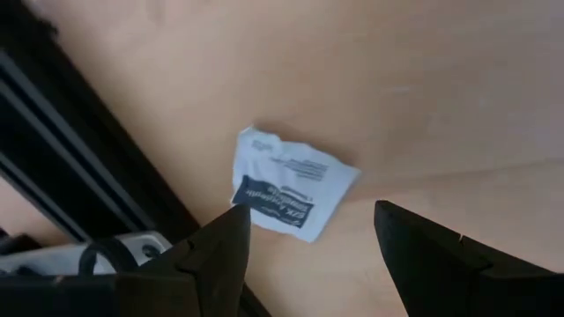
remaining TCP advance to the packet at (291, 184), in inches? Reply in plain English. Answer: The approach-axis offset between the TCP and the packet at (291, 184) is 0.8 inches.
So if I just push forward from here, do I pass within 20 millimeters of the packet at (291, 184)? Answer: Yep.
